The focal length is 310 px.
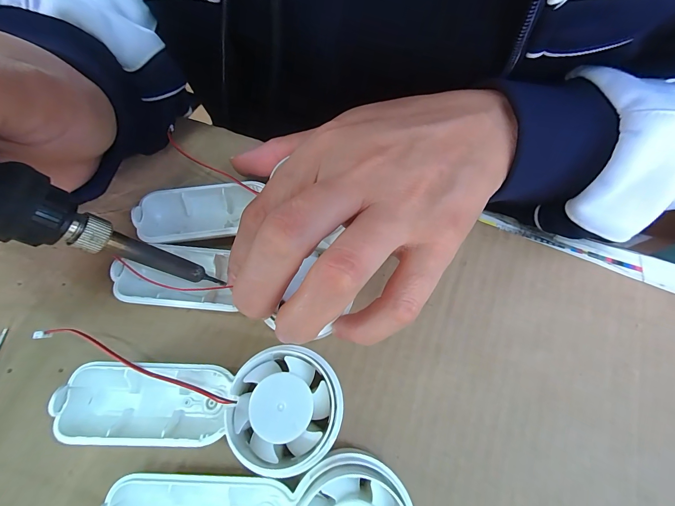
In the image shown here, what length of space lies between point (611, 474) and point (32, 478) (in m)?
0.245

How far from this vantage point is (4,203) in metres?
0.086

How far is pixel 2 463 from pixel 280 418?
0.387ft

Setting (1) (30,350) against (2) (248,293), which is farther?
(1) (30,350)

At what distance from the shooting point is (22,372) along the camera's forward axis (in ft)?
0.463

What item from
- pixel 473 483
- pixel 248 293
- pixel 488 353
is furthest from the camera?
pixel 488 353

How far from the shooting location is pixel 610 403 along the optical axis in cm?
15.0

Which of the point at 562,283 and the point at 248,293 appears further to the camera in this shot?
the point at 562,283

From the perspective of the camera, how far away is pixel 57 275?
159 mm

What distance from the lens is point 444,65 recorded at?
16.3cm

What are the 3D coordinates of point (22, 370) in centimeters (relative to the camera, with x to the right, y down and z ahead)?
(-14.3, 5.3, 14.1)

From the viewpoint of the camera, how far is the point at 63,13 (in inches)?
5.55

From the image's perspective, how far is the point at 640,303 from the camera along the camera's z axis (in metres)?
0.172

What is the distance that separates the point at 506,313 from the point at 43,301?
233 millimetres

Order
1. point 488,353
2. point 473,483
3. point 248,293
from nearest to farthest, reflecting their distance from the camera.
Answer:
point 248,293, point 473,483, point 488,353

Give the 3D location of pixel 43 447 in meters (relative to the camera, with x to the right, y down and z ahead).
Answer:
(-0.123, 0.082, 0.131)

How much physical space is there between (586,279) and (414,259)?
0.123m

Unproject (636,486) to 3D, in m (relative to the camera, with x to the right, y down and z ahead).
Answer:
(0.131, 0.102, 0.137)

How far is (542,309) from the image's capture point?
0.166m

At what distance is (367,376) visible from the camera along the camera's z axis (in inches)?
5.86

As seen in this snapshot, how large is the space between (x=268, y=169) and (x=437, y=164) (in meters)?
0.088

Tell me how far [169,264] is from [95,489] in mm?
95

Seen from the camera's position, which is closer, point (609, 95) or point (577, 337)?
point (609, 95)
